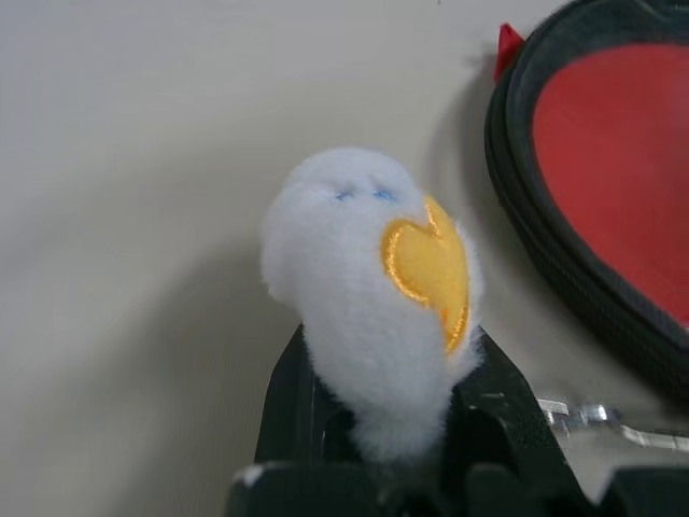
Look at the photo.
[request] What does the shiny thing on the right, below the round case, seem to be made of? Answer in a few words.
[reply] Silvery metal
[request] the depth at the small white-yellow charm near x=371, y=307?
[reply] 59 mm
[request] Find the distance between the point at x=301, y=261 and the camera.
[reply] 65 mm
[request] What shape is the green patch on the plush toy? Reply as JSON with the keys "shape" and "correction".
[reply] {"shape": "heart", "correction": "The patch is yellow, not green."}
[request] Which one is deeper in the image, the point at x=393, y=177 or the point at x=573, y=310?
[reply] the point at x=573, y=310
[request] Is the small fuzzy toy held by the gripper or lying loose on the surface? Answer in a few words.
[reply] Held by the gripper
